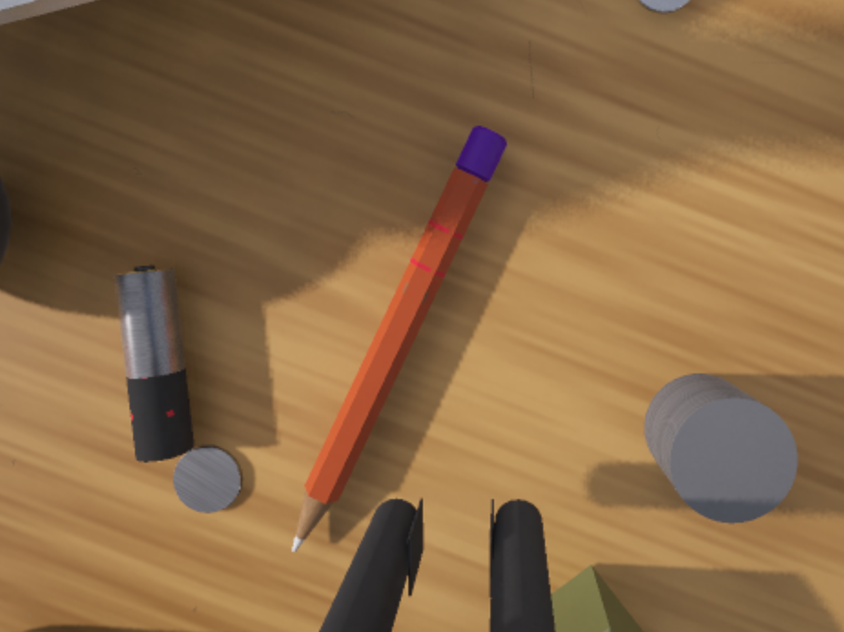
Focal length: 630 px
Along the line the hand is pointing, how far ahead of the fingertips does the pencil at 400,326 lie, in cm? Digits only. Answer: 1.8
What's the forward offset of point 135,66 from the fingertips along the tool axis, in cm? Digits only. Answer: 2.6
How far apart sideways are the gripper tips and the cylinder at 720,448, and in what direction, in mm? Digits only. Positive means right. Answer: +63
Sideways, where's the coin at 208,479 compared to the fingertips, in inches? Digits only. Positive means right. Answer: -2.8
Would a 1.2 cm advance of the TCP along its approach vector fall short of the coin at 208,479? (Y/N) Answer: Y
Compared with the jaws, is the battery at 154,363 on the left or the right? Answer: left
